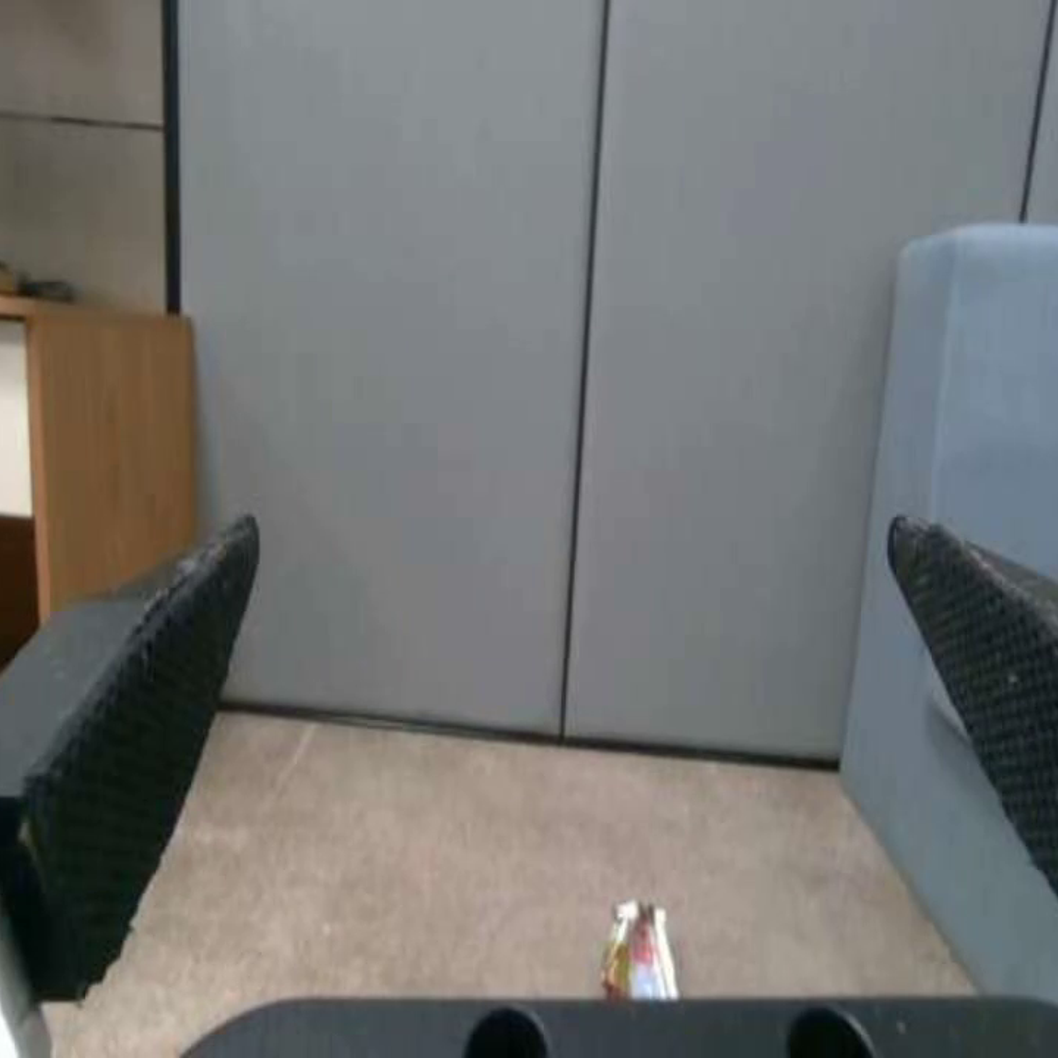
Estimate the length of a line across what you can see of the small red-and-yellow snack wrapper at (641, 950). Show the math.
Physical size ≈ 5.8 cm
Endpoints: (607, 950), (670, 950)
Apparent size = 670 - 607 = 63 px
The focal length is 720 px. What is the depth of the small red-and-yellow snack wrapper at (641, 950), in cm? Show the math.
Distance = focal length · physical size / apparent size = 720 · 5.8 / 63 = 66.3 cm
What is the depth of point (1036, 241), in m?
0.765
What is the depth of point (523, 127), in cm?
94.0
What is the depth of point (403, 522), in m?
1.060
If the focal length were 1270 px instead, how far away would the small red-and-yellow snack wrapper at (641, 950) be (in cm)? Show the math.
Distance = focal length · physical size / apparent size = 1270 · 5.8 / 63 = 116.9 cm
